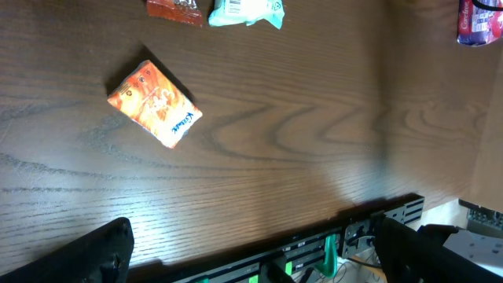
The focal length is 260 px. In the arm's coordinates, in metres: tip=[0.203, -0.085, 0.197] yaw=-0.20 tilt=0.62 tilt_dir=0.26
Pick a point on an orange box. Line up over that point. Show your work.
Orange box: at (147, 97)
Going straight down, the gripper lands at: (144, 140)
Offset right in the image ≈ -0.001 m
Offset up in the image ≈ 0.045 m
Image right, in the arm's axes = (cos(yaw), sin(yaw)) = (cos(-0.20), sin(-0.20)) = (0.980, -0.199)
Image up, in the arm's axes = (-sin(yaw), cos(yaw)) = (0.199, 0.980)
Move = offset right × image right + offset up × image up = -0.001 × (0.980, -0.199) + 0.045 × (0.199, 0.980) = (0.008, 0.044) m
Goal = tip + move = (0.203, -0.085) + (0.008, 0.044) = (0.211, -0.041) m
Length of the move = √(0.008² + 0.044²) = 0.045 m
Lined up before the move (within 0.02 m)? 0.045 ≥ 0.02, so no
